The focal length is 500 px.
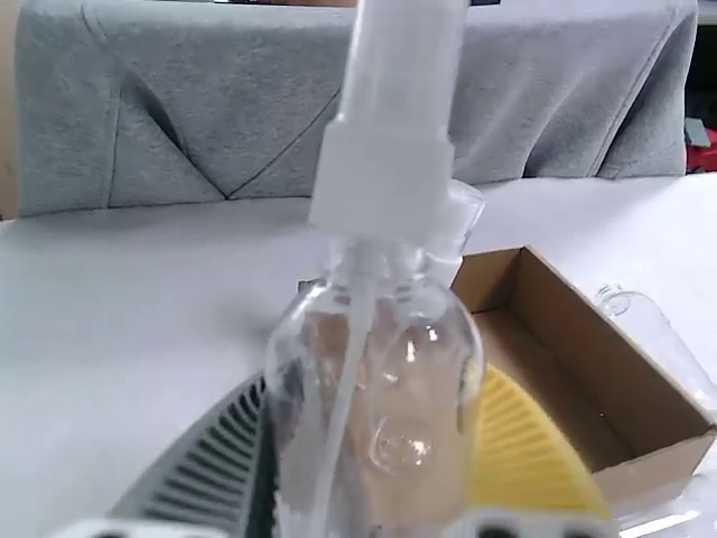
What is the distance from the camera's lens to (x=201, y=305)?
35.2cm

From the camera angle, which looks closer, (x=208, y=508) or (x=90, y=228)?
(x=208, y=508)

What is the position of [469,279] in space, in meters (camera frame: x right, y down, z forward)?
(0.073, 0.006, 0.337)

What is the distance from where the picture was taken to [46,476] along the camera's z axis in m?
0.258

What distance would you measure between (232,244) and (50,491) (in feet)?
0.696

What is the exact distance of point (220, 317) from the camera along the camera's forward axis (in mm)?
342

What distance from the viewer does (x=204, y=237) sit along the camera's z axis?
1.383ft

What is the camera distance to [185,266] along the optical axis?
1.281 feet

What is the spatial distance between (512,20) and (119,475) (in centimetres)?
38.4

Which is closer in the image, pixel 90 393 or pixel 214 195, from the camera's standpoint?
pixel 90 393

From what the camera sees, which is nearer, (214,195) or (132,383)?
(132,383)

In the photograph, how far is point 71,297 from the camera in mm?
367

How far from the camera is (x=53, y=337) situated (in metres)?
0.335

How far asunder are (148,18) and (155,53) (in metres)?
0.022

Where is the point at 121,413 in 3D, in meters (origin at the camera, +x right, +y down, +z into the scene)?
(-0.134, 0.080, 0.285)

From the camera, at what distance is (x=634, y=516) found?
22.6cm

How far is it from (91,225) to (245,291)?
182 millimetres
